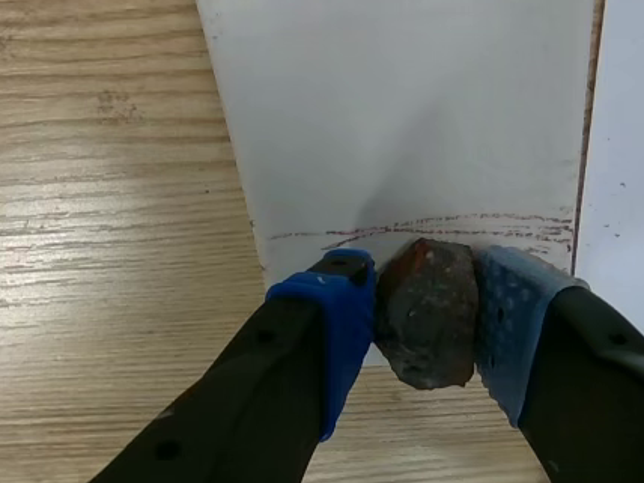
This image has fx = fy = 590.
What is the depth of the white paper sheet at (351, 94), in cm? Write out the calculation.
Physical size ≈ 6.5 cm
Edge pixels: (221, 94), (584, 94)
Apparent size = 584 - 221 = 363 px
Distance from the camera = focal length · physical size / apparent size = 590 · 6.5 / 363 = 10.6 cm
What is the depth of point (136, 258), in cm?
13.4
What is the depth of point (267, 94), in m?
0.103
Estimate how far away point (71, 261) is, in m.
0.135
